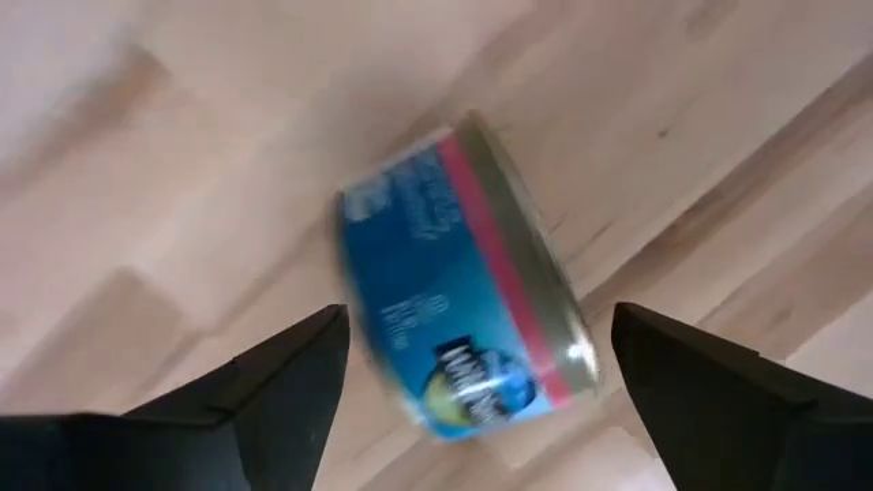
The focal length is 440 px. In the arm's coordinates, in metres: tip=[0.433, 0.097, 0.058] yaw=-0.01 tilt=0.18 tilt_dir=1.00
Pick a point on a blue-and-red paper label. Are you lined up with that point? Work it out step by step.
Blue-and-red paper label: at (457, 295)
Where the gripper would land: (488, 321)
Error right in the image ≈ -0.009 m
Error up in the image ≈ 0.011 m
Image right, in the arm's axes = (cos(yaw), sin(yaw)) = (cos(-0.01), sin(-0.01)) = (1.000, -0.010)
Image up, in the arm's axes = (-sin(yaw), cos(yaw)) = (0.010, 1.000)
Move = error right × image right + error up × image up = -0.009 × (1.000, -0.010) + 0.011 × (0.010, 1.000) = (-0.009, 0.011) m
Target = tip + move = (0.433, 0.097) + (-0.009, 0.011) = (0.424, 0.108) m
Length of the move = √((-0.009)² + 0.011²) = 0.014 m
Lined up (within 0.02 m)? 0.014 < 0.02, so yes
